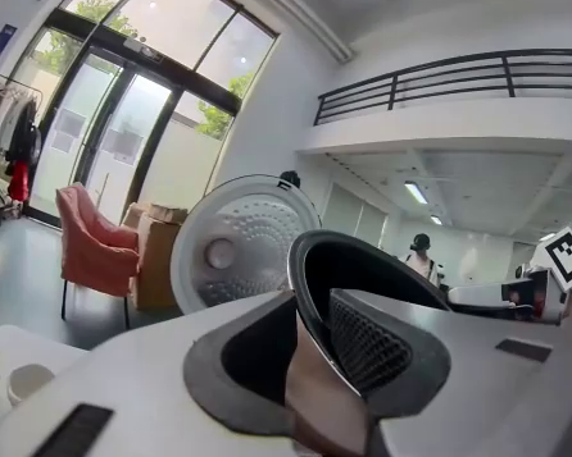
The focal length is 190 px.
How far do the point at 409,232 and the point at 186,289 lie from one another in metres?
6.68

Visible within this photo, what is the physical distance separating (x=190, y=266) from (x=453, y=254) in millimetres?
6464

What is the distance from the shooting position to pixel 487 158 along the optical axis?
1.56 metres

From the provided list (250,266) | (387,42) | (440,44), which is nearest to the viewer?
(250,266)

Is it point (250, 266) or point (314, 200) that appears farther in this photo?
point (314, 200)

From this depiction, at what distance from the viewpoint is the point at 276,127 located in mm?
2963

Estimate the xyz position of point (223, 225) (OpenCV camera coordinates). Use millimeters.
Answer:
(-86, -2, 268)

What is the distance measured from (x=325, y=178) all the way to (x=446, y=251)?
431.8cm

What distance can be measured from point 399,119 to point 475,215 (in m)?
3.95

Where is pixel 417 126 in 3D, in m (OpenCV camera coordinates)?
(1.413, -1.080, 1.598)

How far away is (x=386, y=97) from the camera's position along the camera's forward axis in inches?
83.35

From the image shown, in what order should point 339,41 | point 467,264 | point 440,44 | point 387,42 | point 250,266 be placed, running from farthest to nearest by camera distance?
1. point 467,264
2. point 339,41
3. point 387,42
4. point 440,44
5. point 250,266

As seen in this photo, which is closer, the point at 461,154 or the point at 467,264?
the point at 461,154

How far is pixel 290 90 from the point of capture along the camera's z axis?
2895 mm

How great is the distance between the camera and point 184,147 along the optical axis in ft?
8.34

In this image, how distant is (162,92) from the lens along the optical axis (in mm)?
2114

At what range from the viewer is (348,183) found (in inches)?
170.51

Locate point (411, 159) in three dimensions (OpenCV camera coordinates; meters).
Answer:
(1.938, -1.036, 2.483)

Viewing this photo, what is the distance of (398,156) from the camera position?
2.58m

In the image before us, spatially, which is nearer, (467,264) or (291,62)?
(291,62)

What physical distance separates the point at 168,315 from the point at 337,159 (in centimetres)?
371.2

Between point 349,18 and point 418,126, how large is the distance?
3607mm

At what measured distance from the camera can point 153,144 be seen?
2.26 metres
